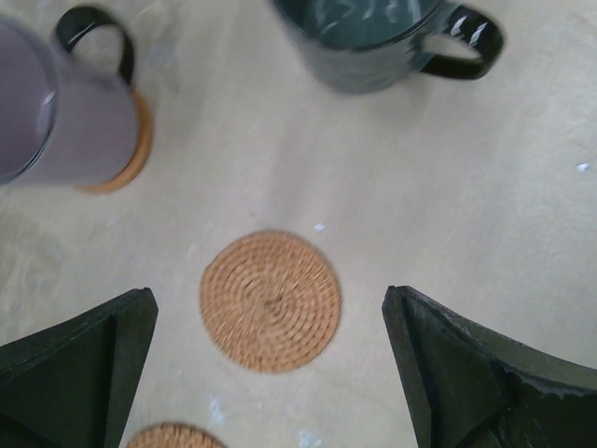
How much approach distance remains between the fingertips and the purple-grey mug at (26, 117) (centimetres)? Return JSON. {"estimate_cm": 15.2}
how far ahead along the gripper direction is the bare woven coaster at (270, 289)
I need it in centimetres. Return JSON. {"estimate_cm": 7.3}
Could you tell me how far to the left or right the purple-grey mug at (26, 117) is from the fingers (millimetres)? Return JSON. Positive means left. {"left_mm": 170}
